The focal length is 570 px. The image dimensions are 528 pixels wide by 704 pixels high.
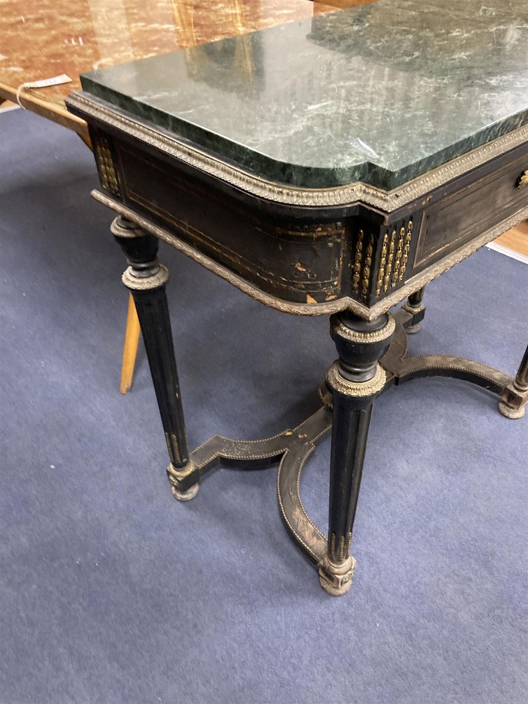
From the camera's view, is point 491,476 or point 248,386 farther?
point 248,386

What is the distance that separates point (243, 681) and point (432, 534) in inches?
18.1

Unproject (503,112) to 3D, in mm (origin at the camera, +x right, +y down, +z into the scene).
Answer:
(261, -262, 625)

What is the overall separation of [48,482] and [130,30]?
111 cm

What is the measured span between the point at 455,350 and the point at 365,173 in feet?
3.62

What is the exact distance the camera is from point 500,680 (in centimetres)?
95

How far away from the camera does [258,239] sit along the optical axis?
2.06 ft

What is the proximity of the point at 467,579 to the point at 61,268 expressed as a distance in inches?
61.3

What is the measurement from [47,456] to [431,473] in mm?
876

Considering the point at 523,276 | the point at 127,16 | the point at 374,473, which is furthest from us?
the point at 523,276

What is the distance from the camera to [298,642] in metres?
1.01

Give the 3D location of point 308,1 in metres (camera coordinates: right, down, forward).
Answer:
(0.12, -0.96, 1.56)

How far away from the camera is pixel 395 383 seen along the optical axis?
56.3 inches

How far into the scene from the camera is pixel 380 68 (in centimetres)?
74

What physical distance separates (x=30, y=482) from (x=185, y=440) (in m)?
0.40

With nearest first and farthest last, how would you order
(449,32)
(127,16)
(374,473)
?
(449,32), (374,473), (127,16)

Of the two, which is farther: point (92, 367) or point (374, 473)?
point (92, 367)

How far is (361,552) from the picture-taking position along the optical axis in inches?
44.4

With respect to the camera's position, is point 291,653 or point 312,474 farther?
point 312,474

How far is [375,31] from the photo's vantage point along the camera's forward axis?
88 centimetres

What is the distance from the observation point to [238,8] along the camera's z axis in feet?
5.18

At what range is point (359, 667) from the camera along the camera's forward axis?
3.19ft

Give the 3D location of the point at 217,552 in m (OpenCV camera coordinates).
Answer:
(-0.09, 0.40, 1.14)
